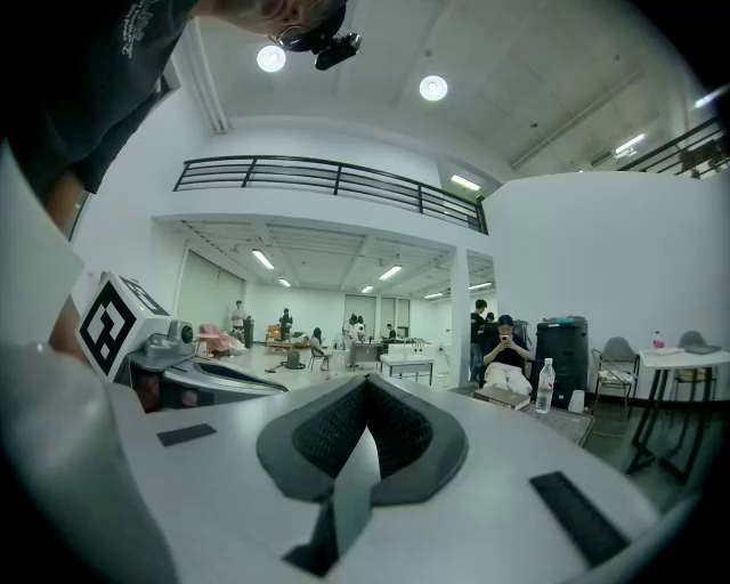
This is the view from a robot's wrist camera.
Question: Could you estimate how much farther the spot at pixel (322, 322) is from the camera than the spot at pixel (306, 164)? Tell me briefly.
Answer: Depth difference is 3.53m.

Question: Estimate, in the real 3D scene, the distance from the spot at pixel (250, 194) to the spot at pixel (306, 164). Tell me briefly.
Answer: About 1.07m, straight-line.

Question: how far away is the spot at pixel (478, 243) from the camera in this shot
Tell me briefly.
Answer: That's 2.85m.

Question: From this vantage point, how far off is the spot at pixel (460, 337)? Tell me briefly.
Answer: The camera is 2.47m from the spot at pixel (460, 337).

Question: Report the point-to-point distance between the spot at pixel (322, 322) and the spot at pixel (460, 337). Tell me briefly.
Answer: Best guess: 4.65m.

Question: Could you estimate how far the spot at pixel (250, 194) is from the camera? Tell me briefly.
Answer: Depth: 1.98m.

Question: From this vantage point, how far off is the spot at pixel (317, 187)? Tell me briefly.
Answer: Close to 2.46m.

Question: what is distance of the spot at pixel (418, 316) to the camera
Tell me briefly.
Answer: Somewhere near 5.85m.

